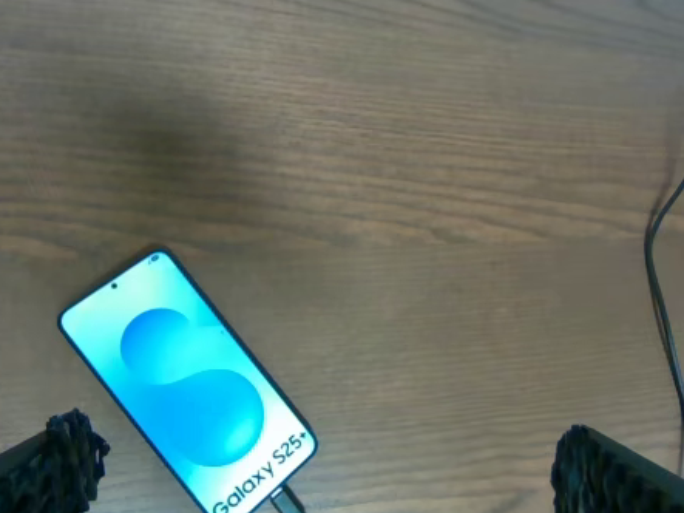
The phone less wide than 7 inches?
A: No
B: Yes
B: Yes

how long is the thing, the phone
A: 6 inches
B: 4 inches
A: 6 inches

